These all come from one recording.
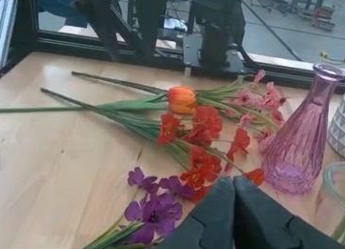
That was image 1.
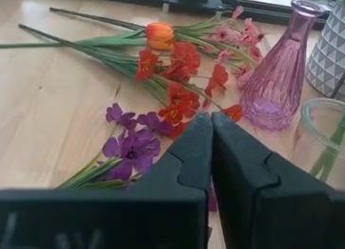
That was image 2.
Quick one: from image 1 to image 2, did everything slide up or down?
up
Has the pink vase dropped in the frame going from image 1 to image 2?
no
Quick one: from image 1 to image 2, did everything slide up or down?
up
